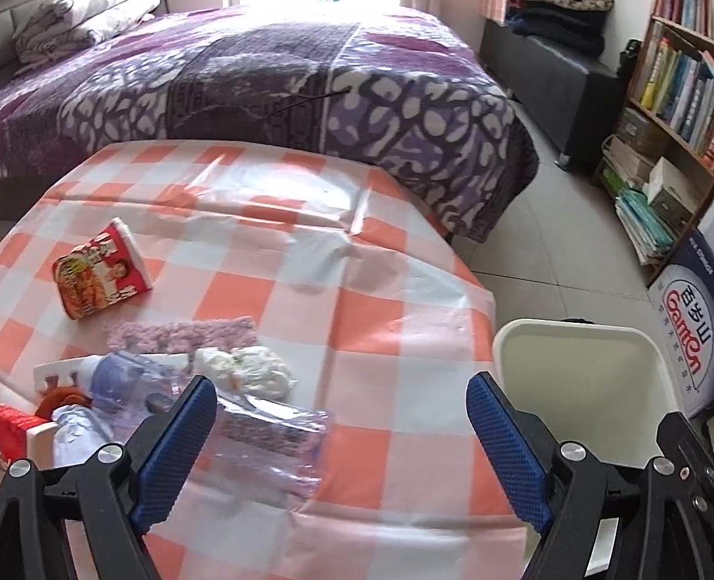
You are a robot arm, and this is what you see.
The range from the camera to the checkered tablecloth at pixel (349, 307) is 0.285 meters.
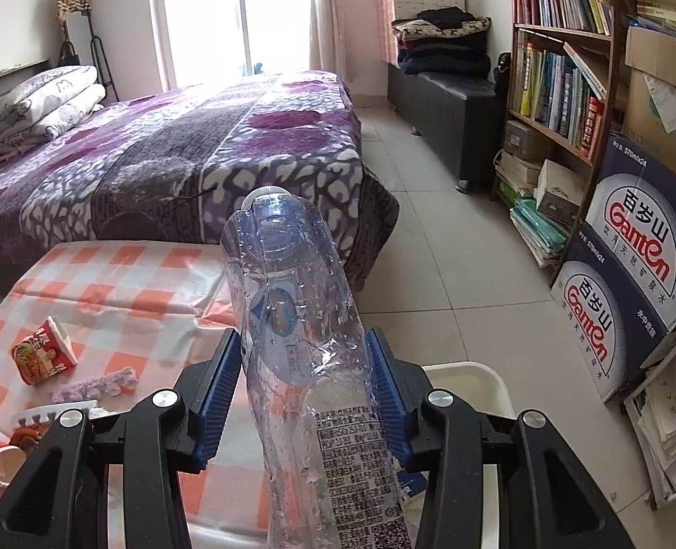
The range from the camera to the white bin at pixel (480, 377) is 0.331 meters.
